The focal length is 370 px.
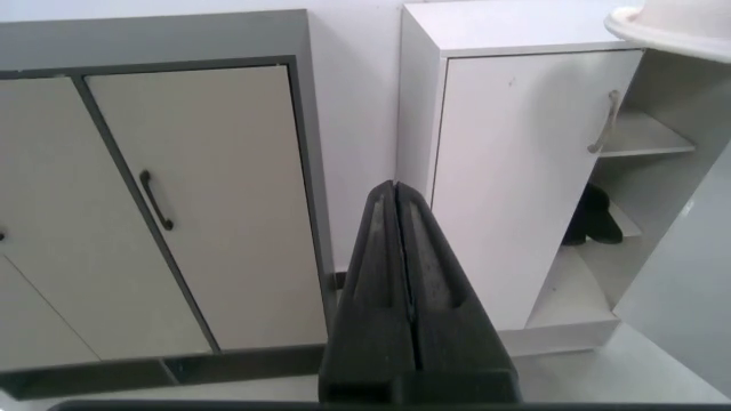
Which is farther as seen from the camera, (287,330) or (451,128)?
(287,330)

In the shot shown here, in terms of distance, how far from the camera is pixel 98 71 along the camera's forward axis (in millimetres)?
420

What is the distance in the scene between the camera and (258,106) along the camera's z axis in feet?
1.525

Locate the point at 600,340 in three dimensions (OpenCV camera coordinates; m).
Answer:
(0.581, 0.322, 0.914)

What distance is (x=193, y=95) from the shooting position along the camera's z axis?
0.446 meters

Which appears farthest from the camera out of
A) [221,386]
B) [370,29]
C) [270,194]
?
[221,386]

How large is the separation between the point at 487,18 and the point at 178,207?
53.2 cm

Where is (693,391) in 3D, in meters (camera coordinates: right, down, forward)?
(0.777, 0.427, 0.875)

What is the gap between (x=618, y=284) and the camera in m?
0.840

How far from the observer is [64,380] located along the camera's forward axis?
87.1 cm

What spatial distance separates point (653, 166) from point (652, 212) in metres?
0.094

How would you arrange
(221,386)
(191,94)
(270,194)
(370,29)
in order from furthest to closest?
(221,386) → (370,29) → (270,194) → (191,94)

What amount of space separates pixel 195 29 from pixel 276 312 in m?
0.511

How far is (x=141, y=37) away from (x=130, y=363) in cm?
74.2

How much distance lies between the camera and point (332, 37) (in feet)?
2.211

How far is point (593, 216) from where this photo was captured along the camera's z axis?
789 mm

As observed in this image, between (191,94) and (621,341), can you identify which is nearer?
(191,94)

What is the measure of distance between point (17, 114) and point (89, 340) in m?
0.494

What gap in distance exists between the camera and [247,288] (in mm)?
680

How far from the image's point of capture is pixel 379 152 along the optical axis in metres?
0.835

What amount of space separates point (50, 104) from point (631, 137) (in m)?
0.889

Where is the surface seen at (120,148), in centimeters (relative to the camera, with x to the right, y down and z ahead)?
(-32.2, -8.2, 48.2)

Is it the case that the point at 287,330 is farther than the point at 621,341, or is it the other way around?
the point at 621,341
